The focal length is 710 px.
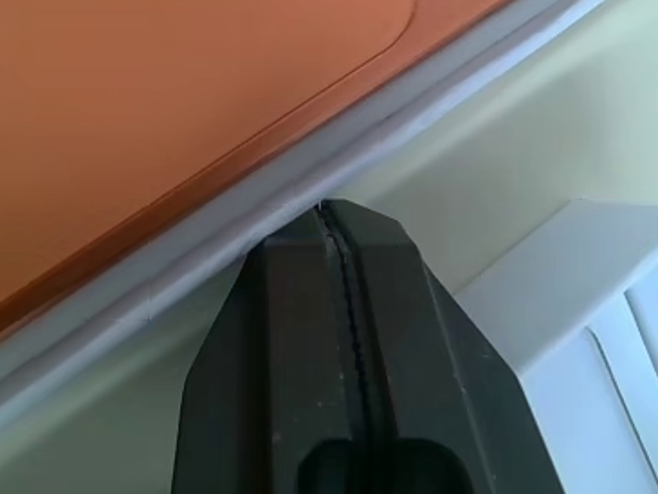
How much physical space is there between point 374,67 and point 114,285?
41mm

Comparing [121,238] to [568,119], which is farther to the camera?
[568,119]

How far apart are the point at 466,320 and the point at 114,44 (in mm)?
47

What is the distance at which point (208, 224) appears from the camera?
0.081 meters

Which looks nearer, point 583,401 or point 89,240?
point 89,240

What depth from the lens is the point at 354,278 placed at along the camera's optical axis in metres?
0.074

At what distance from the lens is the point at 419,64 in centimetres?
9.1

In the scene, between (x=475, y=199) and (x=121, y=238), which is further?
(x=475, y=199)

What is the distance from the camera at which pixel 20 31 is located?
0.232 feet

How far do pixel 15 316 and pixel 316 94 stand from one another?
0.043m

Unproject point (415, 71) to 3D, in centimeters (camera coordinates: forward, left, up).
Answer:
(9.1, -1.1, 2.2)

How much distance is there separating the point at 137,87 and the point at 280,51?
17 mm

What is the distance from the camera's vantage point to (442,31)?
0.299ft

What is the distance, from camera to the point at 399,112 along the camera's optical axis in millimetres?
90

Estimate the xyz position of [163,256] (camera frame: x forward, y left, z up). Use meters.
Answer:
(0.081, 0.019, -0.001)

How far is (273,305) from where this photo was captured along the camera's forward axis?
0.226ft

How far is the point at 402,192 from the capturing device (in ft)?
0.359

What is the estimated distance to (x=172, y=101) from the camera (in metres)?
0.077

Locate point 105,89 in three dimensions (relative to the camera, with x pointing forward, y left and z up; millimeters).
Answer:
(74, 24, 17)
